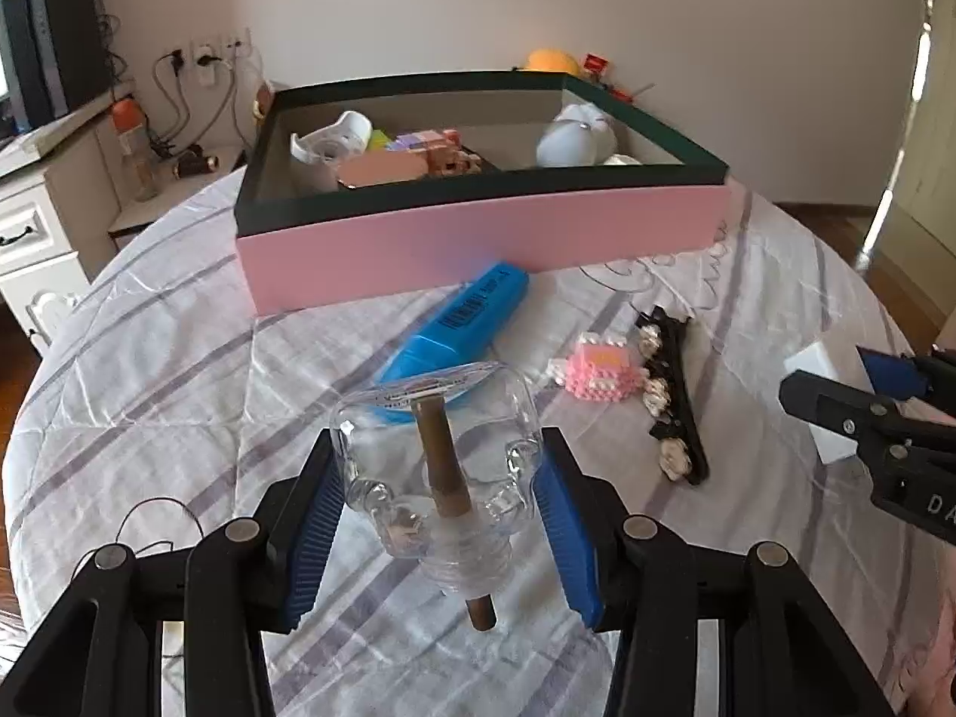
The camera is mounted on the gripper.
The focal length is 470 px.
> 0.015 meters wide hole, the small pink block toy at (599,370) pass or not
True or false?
false
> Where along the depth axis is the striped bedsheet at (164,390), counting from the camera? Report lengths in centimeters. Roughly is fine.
approx. 18 centimeters
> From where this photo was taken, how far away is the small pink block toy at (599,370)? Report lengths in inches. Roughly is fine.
approx. 7 inches
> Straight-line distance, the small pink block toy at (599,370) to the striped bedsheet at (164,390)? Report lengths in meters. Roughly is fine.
approx. 0.18 meters
